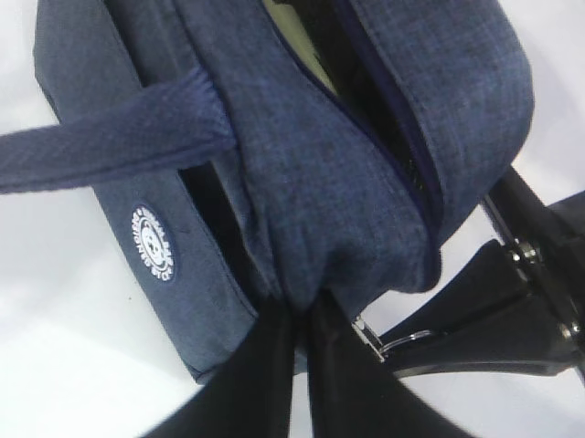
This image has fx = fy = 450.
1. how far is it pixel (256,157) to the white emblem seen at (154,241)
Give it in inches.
2.7 inches
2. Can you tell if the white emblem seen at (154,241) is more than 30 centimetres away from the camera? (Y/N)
N
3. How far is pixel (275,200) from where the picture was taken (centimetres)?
8.3 centimetres
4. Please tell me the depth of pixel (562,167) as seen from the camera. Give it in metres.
0.395 metres
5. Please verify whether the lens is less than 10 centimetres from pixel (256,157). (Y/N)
Y
